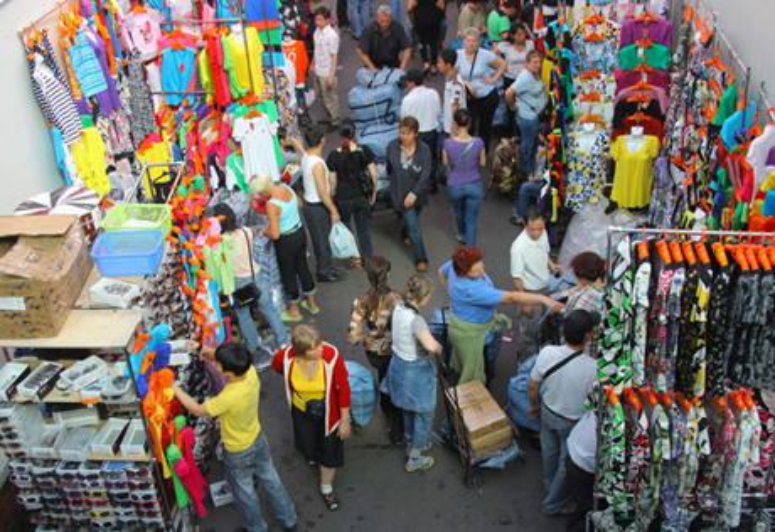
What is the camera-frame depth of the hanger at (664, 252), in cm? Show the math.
Opposite edges: (659, 240), (668, 264)
Real size across the line of sight ≈ 14.1 cm
Apparent size = √((668 - 659)² + (264 - 240)²) = 26 px
Focal length ≈ 760 px
Depth = focal length · real size / apparent size = 760 · 14.1 / 26 = 412.2 cm
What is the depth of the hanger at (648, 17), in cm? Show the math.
Opposite edges: (635, 17), (658, 17)
Real size across the line of sight ≈ 25.1 cm
Apparent size = 658 - 635 = 23 px
Depth = focal length · real size / apparent size = 760 · 25.1 / 23 = 829.4 cm
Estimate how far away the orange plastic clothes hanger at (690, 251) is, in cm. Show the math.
Opposite edges: (685, 241), (692, 264)
Real size across the line of sight ≈ 13.2 cm
Apparent size = √((692 - 685)² + (264 - 241)²) = 24 px
Depth = focal length · real size / apparent size = 760 · 13.2 / 24 = 418.0 cm
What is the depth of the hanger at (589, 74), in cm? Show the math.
Opposite edges: (578, 77), (601, 75)
Real size across the line of sight ≈ 23.2 cm
Apparent size = √((601 - 578)² + (77 - 75)²) = 23 px
Depth = focal length · real size / apparent size = 760 · 23.2 / 23 = 766.6 cm
